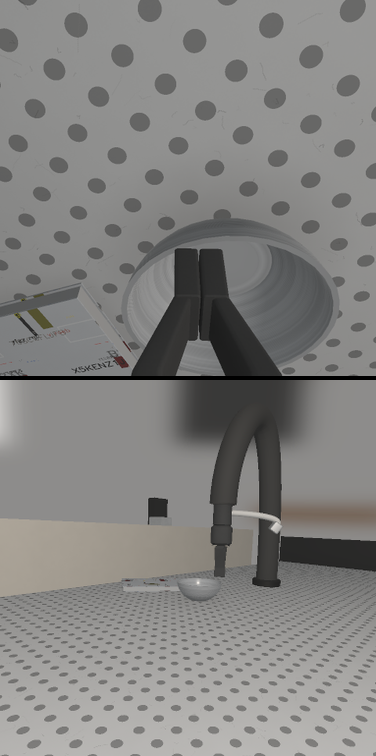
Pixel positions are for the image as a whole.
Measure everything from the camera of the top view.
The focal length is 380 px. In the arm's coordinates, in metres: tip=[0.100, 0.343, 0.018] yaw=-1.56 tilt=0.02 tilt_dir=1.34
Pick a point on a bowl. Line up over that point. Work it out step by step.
Bowl: pixel (254, 285)
Spot straight below the gripper: (196, 238)
Gap right in the image ≈ 0.040 m
Gap up in the image ≈ -0.066 m
Image right, in the arm's axes = (cos(yaw), sin(yaw)) = (cos(-1.56), sin(-1.56)) = (0.011, -1.000)
Image up, in the arm's axes = (-sin(yaw), cos(yaw)) = (1.000, 0.011)
Move = gap right × image right + gap up × image up = 0.040 × (0.011, -1.000) + (-0.066) × (1.000, 0.011) = (-0.066, -0.041) m
Goal = tip + move = (0.100, 0.343) + (-0.066, -0.041) = (0.034, 0.302) m
Distance to move = √((-0.066)² + (-0.041)²) = 0.078 m
Already lined up (within 0.02 m)? 0.078 ≥ 0.02, so no
